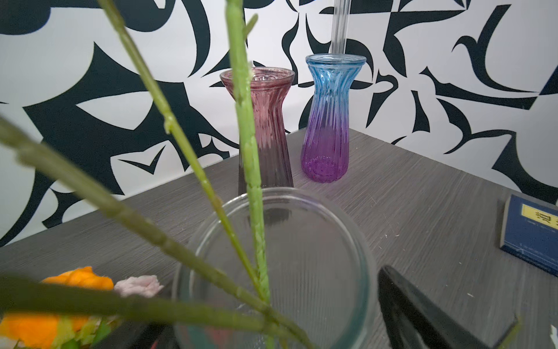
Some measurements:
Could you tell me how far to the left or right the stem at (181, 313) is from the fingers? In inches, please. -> Left by 1.3 in.
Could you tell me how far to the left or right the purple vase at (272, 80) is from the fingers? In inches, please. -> Left by 0.5 in.
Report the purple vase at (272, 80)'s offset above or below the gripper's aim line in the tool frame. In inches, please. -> Up by 2.7 in.
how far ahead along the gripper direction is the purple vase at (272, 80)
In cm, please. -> ~18.7 cm.
